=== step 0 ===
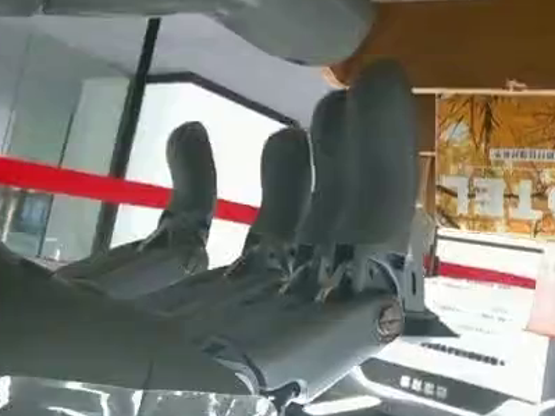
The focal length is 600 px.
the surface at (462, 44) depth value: 141 mm
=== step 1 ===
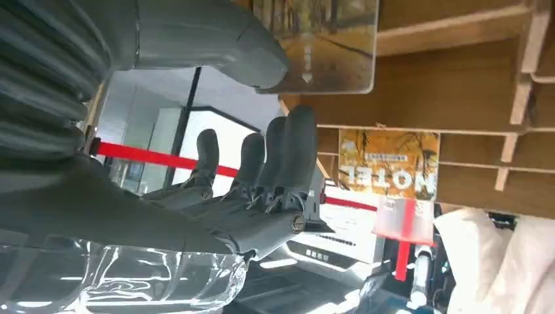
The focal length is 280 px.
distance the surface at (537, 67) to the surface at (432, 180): 68 mm
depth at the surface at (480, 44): 122 mm
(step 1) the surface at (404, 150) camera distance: 152 mm
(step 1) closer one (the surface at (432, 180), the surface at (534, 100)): The surface at (534, 100)
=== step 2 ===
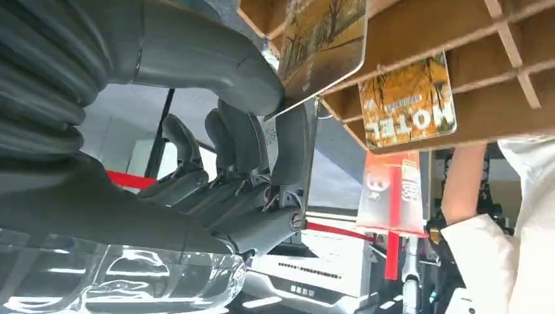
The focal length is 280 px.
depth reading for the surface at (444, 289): 1594 mm
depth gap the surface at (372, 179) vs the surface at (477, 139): 222 mm
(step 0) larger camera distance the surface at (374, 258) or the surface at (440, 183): The surface at (440, 183)
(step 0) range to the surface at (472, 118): 159 mm
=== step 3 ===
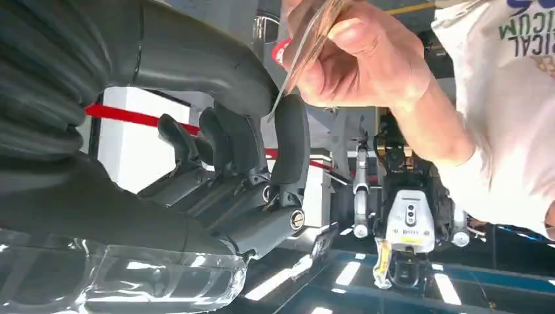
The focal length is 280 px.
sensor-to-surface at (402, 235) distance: 1642 mm
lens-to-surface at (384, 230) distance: 1695 mm
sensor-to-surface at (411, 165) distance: 1826 mm
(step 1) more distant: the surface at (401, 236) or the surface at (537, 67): The surface at (401, 236)
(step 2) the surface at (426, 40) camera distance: 108 mm
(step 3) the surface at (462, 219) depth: 1735 mm
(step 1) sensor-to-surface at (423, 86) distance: 131 mm
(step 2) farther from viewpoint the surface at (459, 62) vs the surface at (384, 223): The surface at (384, 223)
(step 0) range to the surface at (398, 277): 126 mm
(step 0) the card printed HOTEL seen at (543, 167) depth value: 150 mm
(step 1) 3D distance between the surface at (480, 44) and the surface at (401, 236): 323 mm
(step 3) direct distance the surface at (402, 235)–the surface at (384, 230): 100 mm
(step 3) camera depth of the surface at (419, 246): 1628 mm
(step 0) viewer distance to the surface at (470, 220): 165 mm
